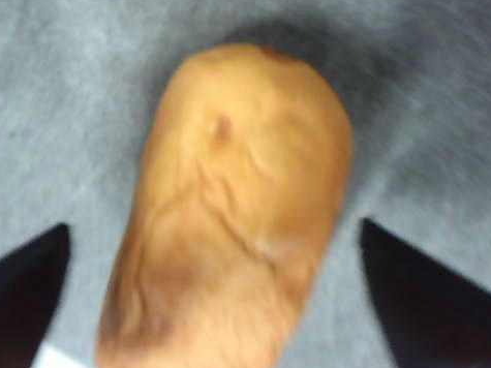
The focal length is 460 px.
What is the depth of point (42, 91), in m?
0.142
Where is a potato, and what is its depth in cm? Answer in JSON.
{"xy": [245, 159], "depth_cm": 9.4}
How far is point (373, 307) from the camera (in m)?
0.110
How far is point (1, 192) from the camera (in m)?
0.154
